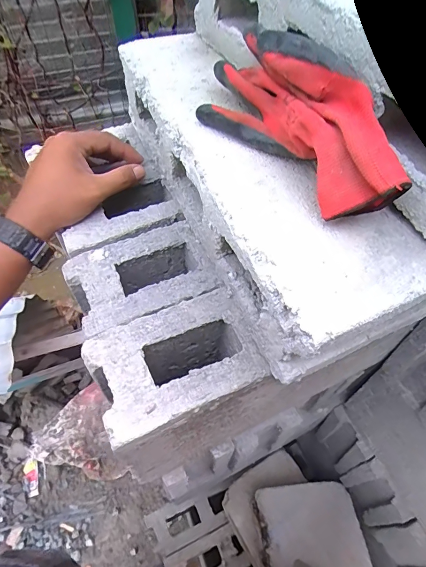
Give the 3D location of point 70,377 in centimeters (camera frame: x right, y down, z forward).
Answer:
(-54.0, 35.7, 138.3)

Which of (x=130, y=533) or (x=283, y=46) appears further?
(x=130, y=533)

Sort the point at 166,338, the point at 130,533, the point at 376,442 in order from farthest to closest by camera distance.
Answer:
the point at 130,533 > the point at 376,442 > the point at 166,338

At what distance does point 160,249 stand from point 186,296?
0.065 meters

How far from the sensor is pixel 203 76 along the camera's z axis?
0.374 metres

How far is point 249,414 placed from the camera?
1.302 ft

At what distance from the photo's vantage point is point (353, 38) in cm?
24.9

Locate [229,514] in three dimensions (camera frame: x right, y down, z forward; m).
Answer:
(0.036, 0.506, 0.797)

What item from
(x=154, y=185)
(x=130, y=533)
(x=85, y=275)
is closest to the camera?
(x=85, y=275)

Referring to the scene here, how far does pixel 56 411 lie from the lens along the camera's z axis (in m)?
1.264

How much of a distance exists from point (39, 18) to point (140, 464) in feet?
4.218

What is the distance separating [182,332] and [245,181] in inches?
5.56

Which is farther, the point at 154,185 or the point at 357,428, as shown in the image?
the point at 357,428

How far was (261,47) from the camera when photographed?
276mm

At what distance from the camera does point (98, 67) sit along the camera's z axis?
1.315 meters

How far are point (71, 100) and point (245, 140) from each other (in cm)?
136.0

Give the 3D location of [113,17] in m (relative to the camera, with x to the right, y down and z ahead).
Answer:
(-0.307, -0.825, 1.129)

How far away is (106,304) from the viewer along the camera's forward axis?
1.126 ft

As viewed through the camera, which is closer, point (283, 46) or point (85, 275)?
point (283, 46)

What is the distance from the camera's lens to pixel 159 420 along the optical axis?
28.4 cm

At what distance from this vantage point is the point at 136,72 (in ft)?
1.228

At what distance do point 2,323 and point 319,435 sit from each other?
79.0cm

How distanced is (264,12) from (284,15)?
2.4cm
